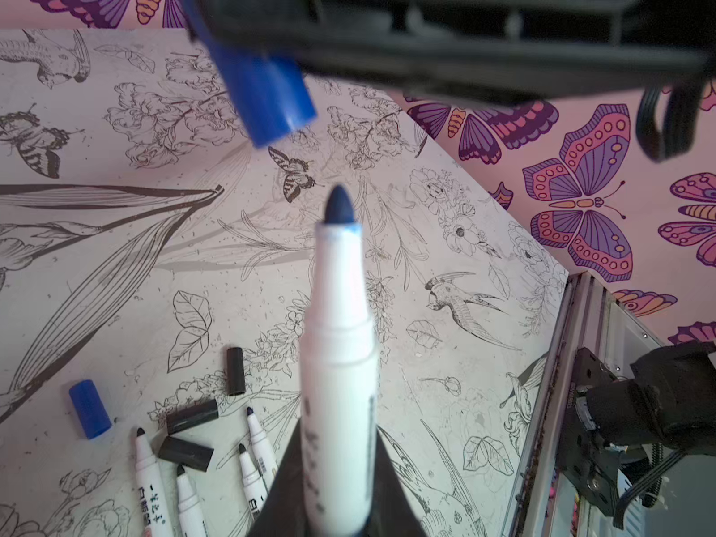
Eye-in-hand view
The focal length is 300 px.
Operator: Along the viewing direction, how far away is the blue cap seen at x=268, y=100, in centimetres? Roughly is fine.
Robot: approximately 5 cm
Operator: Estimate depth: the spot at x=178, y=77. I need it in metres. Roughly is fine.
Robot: approximately 0.39 m
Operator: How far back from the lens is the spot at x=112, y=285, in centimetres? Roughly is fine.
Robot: approximately 24 cm
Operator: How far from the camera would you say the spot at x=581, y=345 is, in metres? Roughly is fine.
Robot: approximately 0.50 m
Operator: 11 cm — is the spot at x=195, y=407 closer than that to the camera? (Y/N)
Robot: N
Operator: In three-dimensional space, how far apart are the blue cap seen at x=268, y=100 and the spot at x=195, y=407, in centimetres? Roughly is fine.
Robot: approximately 23 cm
